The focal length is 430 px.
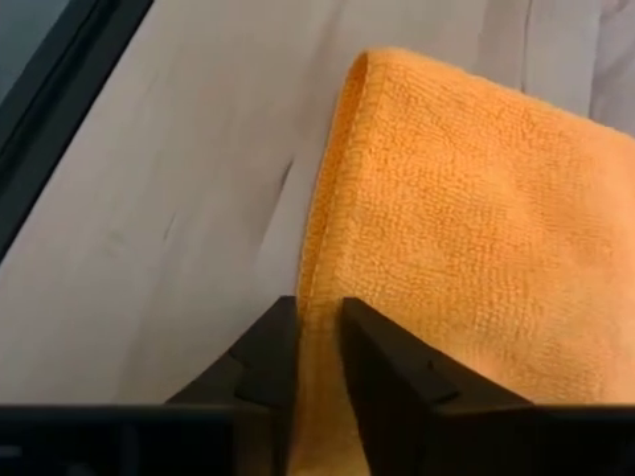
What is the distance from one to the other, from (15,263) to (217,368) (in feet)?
0.203

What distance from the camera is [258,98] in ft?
0.398

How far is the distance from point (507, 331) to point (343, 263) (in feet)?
0.152

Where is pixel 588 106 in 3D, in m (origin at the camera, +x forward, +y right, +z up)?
(0.154, 0.093, 0.045)

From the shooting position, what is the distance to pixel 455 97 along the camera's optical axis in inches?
5.03

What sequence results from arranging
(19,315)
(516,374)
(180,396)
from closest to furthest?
(180,396) → (19,315) → (516,374)

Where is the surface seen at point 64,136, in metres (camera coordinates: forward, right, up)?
(0.104, -0.065, 0.026)

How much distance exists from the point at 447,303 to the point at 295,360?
0.047 m

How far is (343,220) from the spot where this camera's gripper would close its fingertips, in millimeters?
24

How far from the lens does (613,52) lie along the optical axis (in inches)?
6.47

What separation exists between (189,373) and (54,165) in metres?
0.061

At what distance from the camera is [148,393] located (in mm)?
94

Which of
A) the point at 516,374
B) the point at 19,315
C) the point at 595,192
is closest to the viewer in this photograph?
the point at 19,315

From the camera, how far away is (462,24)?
0.489 ft

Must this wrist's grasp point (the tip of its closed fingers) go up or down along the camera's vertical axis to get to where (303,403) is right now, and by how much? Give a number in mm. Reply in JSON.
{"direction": "down", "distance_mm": 18}

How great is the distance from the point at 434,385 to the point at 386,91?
0.280 feet

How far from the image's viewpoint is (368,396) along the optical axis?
0.298 feet

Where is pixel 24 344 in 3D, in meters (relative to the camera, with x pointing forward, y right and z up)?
(0.090, -0.065, -0.024)

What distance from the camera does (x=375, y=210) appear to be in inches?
4.44

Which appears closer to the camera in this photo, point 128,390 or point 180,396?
point 180,396

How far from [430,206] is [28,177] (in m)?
0.103

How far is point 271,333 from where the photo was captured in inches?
3.24

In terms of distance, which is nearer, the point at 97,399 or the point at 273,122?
the point at 97,399

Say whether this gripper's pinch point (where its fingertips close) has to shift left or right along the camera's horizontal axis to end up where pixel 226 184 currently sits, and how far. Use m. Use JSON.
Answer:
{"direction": "left", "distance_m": 0.026}

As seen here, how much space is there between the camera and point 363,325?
0.091 meters

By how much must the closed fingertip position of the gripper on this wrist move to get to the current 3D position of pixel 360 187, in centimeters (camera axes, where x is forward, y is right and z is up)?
(0.4, 0.9, 3.2)

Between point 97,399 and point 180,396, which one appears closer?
point 180,396
